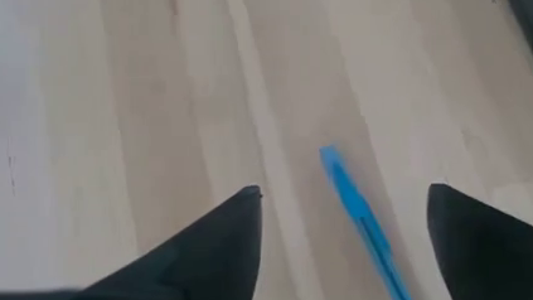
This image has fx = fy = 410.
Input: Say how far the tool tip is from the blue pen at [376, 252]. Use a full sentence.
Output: The gap between the jaw tips and the blue pen at [376, 252] is about 0.113 m.
